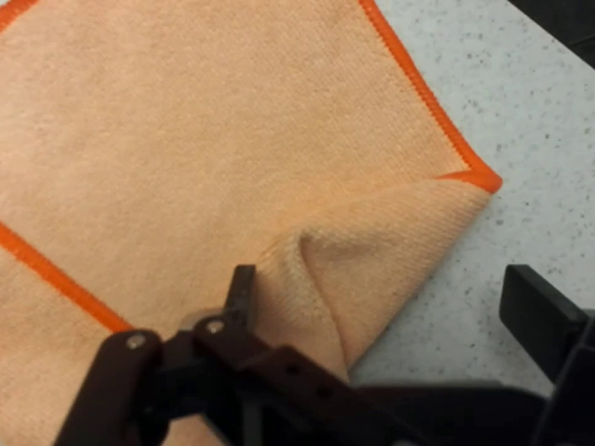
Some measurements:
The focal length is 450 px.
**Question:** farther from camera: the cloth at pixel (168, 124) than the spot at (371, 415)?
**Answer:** yep

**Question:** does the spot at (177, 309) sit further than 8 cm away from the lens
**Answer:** yep

